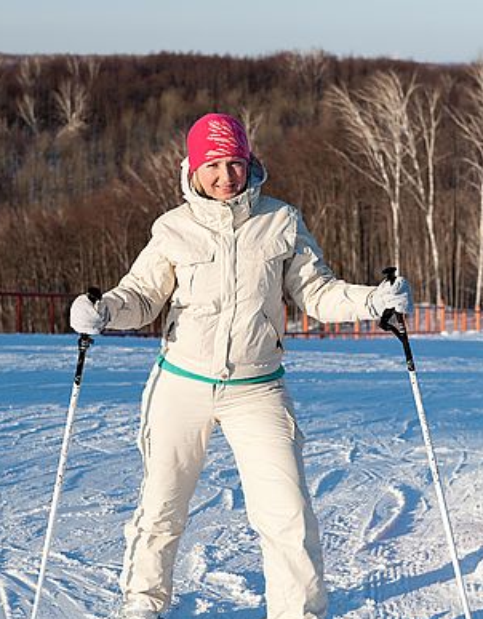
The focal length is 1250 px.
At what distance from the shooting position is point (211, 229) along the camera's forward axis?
3804mm

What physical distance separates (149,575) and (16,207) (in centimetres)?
5565

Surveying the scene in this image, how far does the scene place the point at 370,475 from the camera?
7329mm

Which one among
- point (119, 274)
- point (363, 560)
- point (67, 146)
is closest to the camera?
point (363, 560)

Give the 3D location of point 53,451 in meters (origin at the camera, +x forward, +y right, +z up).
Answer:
(7.78, -1.16, -0.88)

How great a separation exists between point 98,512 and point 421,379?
7.15m

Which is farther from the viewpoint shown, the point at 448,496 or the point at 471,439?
the point at 471,439

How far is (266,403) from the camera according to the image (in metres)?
3.85

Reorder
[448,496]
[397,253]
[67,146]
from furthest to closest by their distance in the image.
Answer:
[67,146]
[397,253]
[448,496]

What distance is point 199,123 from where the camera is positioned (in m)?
3.82

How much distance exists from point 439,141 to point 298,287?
4985cm

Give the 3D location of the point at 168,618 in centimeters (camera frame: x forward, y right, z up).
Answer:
(444, -26, -109)

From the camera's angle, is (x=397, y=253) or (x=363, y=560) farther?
(x=397, y=253)

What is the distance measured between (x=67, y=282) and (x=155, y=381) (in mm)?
46105

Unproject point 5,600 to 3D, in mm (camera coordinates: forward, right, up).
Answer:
(4645, -871, -1075)

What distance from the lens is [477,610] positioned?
15.2ft

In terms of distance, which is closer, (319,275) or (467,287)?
(319,275)

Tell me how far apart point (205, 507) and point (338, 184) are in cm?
4322

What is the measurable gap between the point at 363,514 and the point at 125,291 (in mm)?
2798

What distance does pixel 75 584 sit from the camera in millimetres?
4867

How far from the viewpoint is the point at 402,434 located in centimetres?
889

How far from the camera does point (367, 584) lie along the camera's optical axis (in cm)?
500

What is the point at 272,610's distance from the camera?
383 cm
